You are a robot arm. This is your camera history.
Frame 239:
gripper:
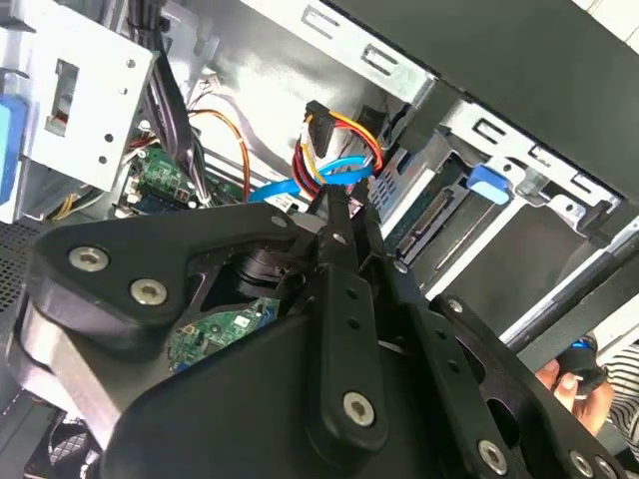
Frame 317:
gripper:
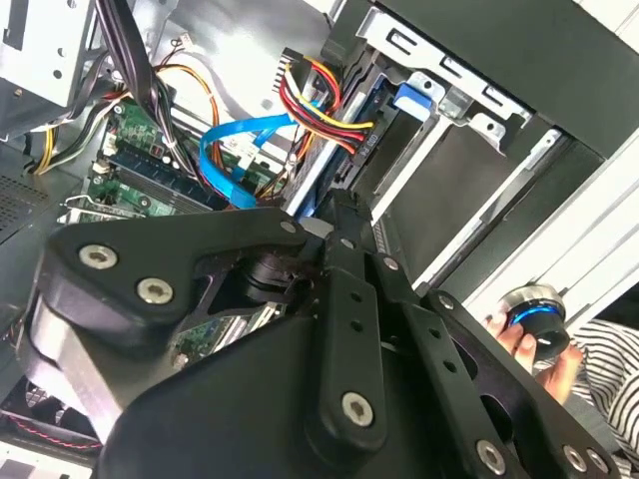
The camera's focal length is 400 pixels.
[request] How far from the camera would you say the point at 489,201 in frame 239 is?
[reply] About 0.173 meters from the camera.
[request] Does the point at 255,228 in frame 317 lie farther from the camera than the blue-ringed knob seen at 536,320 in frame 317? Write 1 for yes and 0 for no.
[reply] 0
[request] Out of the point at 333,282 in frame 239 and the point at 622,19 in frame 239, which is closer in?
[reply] The point at 333,282 in frame 239, I think.
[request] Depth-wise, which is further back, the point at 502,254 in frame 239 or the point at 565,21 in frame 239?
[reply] The point at 502,254 in frame 239 is further away.
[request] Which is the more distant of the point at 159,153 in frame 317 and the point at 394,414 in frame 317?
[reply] The point at 159,153 in frame 317 is deeper.
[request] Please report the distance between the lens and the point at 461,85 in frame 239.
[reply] 0.129 meters from the camera.
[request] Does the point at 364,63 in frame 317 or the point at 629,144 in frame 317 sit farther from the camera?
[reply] The point at 629,144 in frame 317 is more distant.
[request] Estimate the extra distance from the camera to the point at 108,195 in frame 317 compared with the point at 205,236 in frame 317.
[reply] About 0.268 meters.
